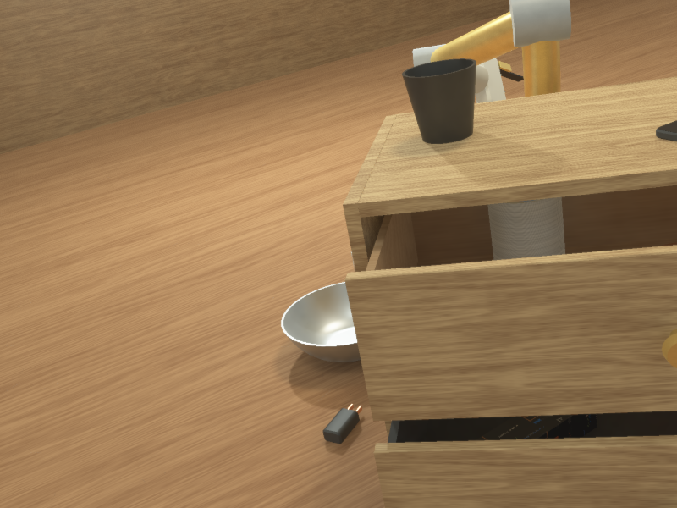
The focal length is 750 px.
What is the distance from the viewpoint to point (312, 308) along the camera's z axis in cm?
115.9

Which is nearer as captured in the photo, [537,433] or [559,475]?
[559,475]

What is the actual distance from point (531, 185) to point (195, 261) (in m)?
0.98

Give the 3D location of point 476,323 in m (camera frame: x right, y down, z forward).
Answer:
(0.108, 0.055, 0.592)

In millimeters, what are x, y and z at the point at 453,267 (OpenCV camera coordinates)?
(88, 11, 579)

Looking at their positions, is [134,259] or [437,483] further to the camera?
[134,259]

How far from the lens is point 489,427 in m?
0.86

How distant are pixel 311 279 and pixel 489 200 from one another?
0.70 metres

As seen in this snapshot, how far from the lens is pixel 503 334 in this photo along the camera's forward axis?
1.940 feet

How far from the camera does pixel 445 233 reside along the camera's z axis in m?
0.91

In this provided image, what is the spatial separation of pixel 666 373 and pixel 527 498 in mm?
156

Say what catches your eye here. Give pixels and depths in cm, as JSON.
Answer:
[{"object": "cup", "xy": [443, 98], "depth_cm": 79.4}, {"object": "charger", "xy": [342, 424], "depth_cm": 91.2}]

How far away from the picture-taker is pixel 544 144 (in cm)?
75.7

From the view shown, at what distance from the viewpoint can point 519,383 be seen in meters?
0.61

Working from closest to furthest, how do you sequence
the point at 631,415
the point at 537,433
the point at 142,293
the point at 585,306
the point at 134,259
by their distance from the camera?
1. the point at 585,306
2. the point at 537,433
3. the point at 631,415
4. the point at 142,293
5. the point at 134,259

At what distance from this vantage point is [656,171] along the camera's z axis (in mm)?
637

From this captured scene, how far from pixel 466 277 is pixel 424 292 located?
1.40 inches

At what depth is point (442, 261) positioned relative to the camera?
2.994 ft
